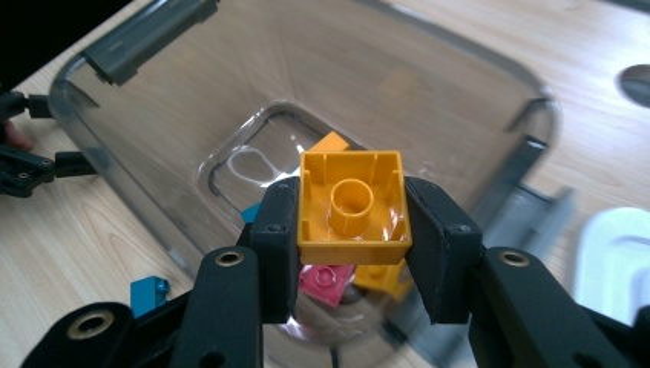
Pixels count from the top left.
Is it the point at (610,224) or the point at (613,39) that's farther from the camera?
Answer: The point at (613,39).
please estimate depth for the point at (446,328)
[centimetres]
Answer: 12.1 cm.
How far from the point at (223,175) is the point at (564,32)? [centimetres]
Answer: 35.4 cm.
